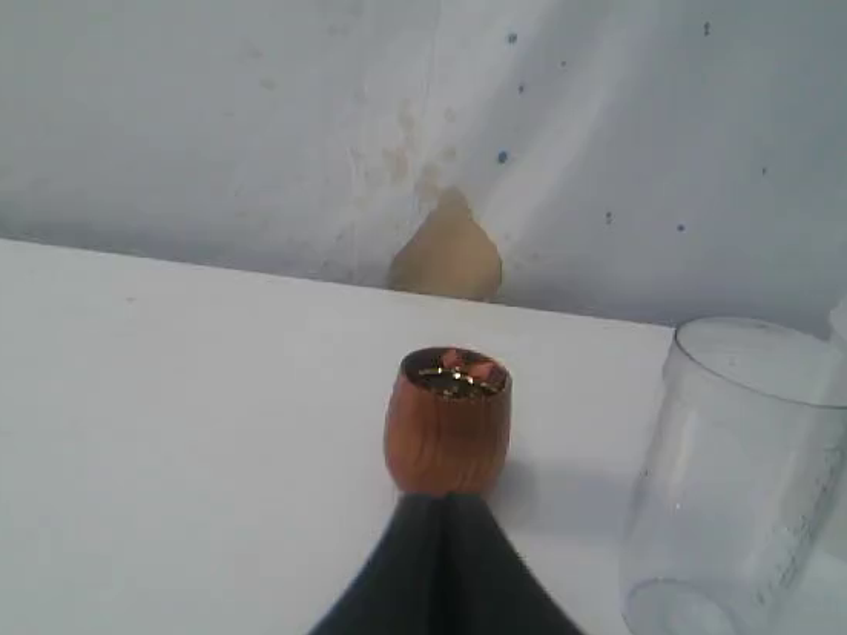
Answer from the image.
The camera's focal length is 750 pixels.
Spin the picture a full turn in its own plane. Which side of the wooden cup at [447, 422] is the measuring cup at [737, 490] on then, left or right? Answer: right
Is the wooden cup at [447, 422] the wrong answer to 'which is more to the left in this image, the wooden cup at [447, 422] or the measuring cup at [737, 490]?' Answer: no
